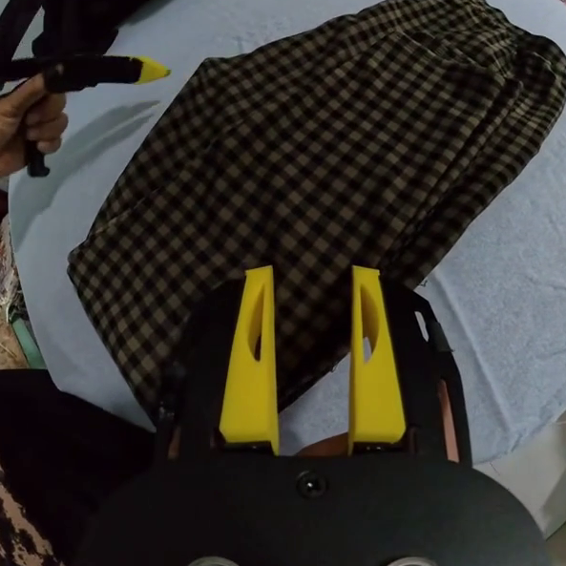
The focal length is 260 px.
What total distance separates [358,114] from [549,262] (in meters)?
0.21

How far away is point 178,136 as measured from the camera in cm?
21.5

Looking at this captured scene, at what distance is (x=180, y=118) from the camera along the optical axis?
21.4 centimetres

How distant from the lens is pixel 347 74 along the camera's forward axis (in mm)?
196

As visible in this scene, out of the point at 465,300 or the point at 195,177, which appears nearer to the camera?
the point at 465,300

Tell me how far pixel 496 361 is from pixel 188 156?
309 millimetres

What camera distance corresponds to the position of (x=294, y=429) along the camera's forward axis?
0.598 ft

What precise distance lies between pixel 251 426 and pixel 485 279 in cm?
20.0

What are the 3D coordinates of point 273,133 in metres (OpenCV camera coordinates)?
(-0.011, -0.125, 0.202)

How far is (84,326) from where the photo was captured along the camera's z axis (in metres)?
0.24

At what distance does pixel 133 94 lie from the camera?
274 mm

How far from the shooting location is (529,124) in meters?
0.15

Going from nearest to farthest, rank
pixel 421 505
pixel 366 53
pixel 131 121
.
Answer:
pixel 421 505
pixel 366 53
pixel 131 121

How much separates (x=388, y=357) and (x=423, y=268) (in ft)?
0.38

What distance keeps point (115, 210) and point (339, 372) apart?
9.46 inches

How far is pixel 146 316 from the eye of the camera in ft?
0.65

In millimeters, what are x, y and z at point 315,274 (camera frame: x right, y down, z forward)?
(23, -6, 185)

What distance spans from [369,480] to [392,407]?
0.078 feet

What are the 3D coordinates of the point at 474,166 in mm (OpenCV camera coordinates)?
(152, -96, 166)

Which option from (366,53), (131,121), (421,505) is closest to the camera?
(421,505)

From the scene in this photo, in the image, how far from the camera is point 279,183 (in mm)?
198

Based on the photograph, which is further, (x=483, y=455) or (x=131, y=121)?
(x=131, y=121)

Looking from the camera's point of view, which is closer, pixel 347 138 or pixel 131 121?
pixel 347 138
